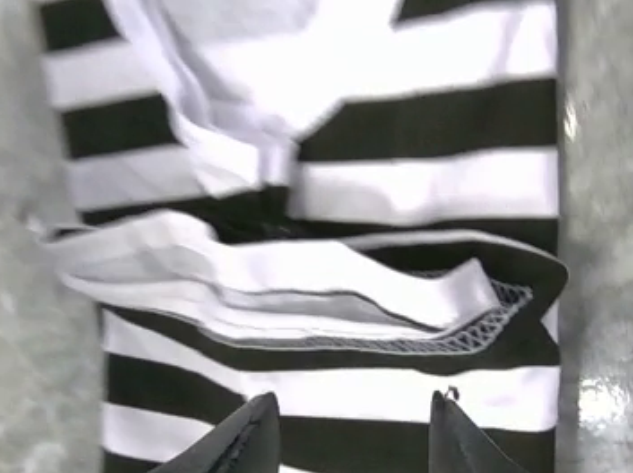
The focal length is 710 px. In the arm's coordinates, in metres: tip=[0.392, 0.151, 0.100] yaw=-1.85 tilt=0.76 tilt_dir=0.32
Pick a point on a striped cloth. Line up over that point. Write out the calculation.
Striped cloth: pixel (375, 280)
Spot straight below the gripper: (451, 348)
Offset right in the image ≈ -0.022 m
Offset up in the image ≈ 0.018 m
Image right, in the arm's axes = (cos(yaw), sin(yaw)) = (cos(-1.85), sin(-1.85)) = (-0.276, -0.961)
Image up, in the arm's axes = (-sin(yaw), cos(yaw)) = (0.961, -0.276)
Move = offset right × image right + offset up × image up = -0.022 × (-0.276, -0.961) + 0.018 × (0.961, -0.276) = (0.023, 0.016) m
Target = tip + move = (0.392, 0.151) + (0.023, 0.016) = (0.415, 0.167) m
Distance to move = √(0.023² + 0.016²) = 0.028 m
Lined up to begin with (within 0.02 m)? 0.028 ≥ 0.02, so no
